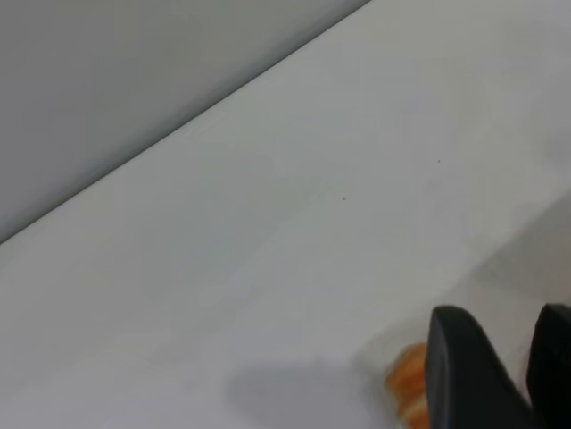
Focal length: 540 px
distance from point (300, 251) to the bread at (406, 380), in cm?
11.8
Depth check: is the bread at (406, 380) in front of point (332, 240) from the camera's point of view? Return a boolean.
true
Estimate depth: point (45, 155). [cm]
39.8
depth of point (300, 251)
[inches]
15.4
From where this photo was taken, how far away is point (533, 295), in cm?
36.0
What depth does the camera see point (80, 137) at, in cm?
40.6
